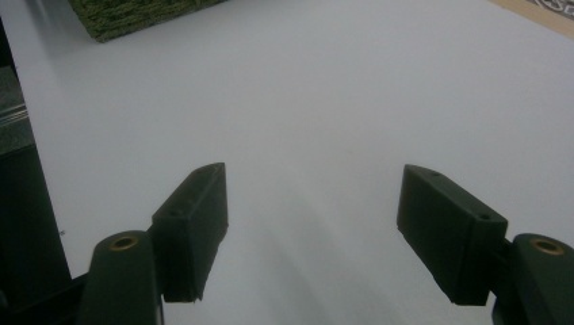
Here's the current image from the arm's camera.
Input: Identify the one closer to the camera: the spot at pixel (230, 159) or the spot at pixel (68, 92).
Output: The spot at pixel (230, 159).
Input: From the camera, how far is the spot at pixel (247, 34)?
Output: 12.4 inches.
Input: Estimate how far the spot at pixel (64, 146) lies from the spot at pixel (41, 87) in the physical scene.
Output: 3.3 inches.
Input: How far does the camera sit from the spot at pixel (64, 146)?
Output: 8.8 inches.
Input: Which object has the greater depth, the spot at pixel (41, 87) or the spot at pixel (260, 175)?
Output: The spot at pixel (41, 87).
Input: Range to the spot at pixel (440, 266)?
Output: 3.1 inches.
